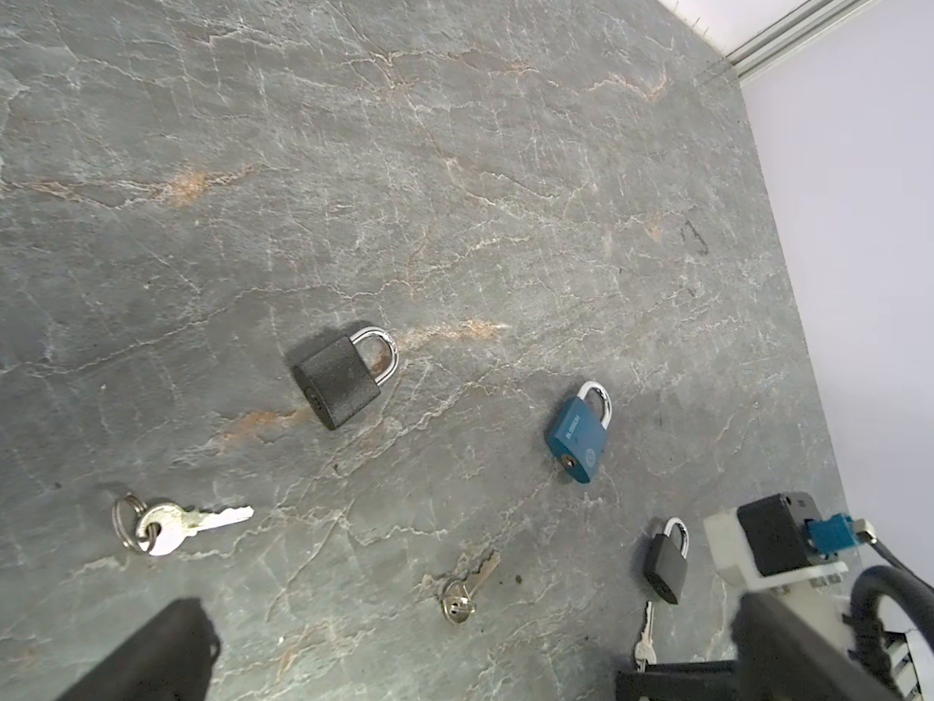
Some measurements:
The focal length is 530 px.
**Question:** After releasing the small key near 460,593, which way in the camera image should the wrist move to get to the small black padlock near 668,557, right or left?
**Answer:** right

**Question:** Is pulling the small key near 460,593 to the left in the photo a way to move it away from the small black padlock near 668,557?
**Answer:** yes

